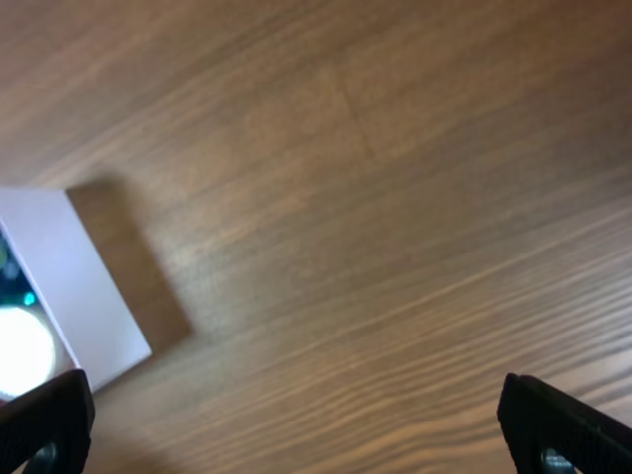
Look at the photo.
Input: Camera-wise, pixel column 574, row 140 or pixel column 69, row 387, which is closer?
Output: Pixel column 69, row 387.
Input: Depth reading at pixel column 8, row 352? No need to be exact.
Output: ~14 inches.
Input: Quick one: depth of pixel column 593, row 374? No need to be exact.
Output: ~14 inches.
